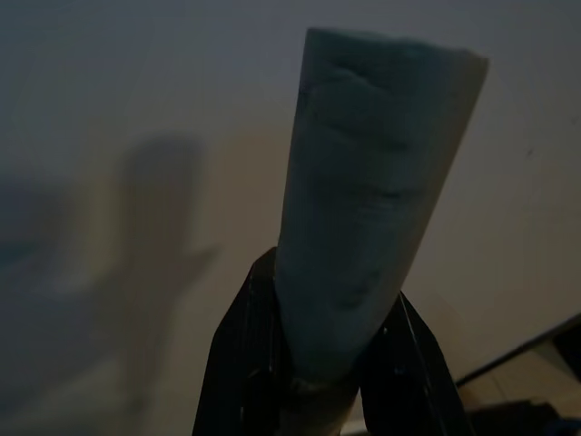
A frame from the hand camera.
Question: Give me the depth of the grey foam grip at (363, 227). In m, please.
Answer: 0.058

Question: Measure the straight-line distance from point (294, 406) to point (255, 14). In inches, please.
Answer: 5.2

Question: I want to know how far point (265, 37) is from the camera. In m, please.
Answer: 0.145

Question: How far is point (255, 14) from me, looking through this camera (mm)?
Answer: 139

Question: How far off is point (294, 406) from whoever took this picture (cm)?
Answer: 7.7

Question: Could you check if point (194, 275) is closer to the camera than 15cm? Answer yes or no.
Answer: No.

